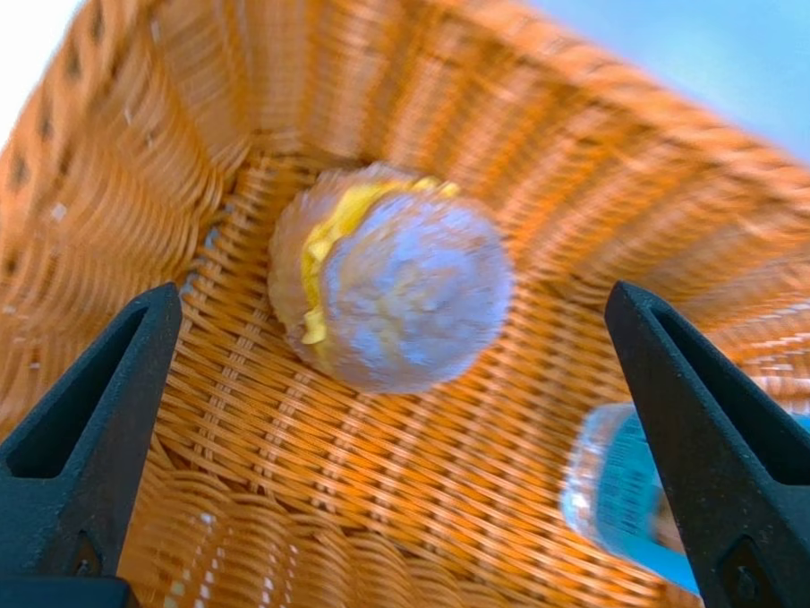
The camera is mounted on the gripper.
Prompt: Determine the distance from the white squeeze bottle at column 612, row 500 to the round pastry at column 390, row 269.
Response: 0.114 m.

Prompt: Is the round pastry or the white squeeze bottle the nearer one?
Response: The round pastry.

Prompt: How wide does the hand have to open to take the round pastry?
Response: 0.073 m.

